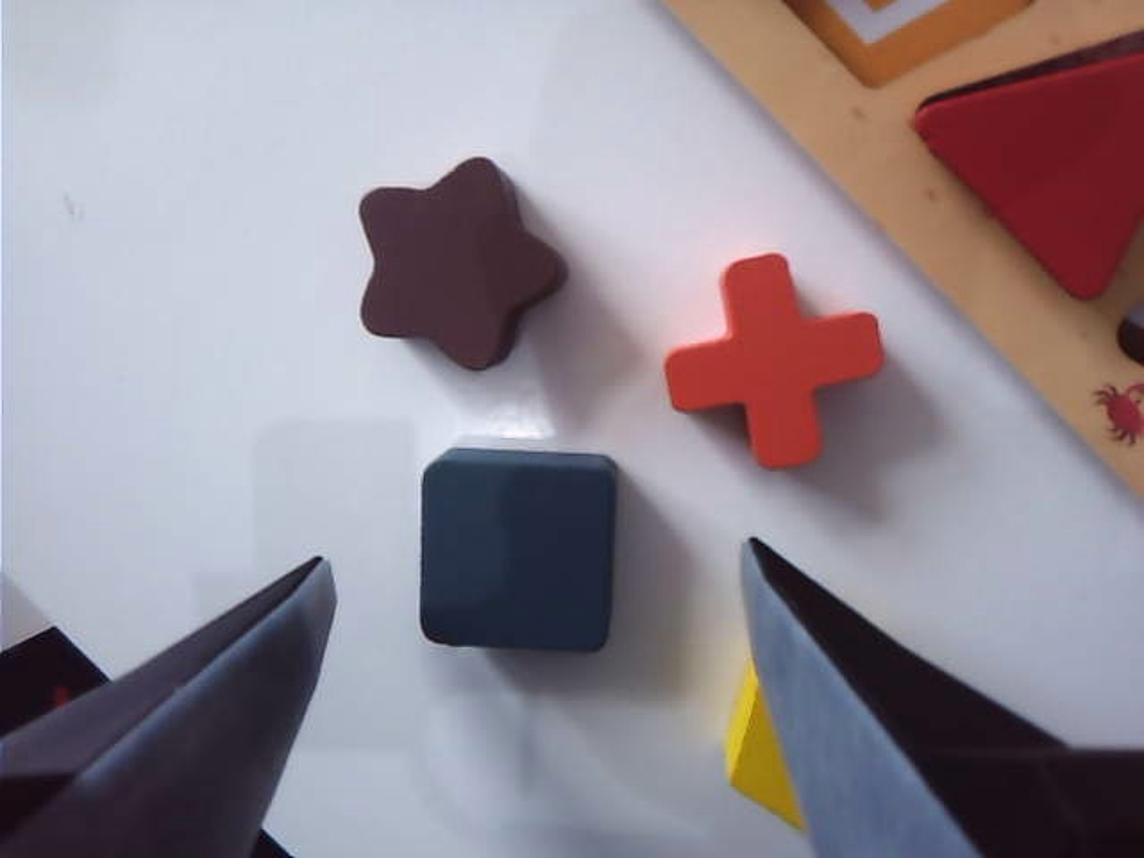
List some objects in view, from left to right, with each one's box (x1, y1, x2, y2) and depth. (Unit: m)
- brown star block: [359, 157, 565, 370]; 0.138 m
- dark blue square block: [420, 449, 617, 651]; 0.144 m
- red cross block: [665, 254, 883, 468]; 0.136 m
- wooden puzzle board: [665, 0, 1144, 493]; 0.132 m
- yellow block: [724, 663, 804, 828]; 0.148 m
- red triangle block: [913, 36, 1144, 299]; 0.116 m

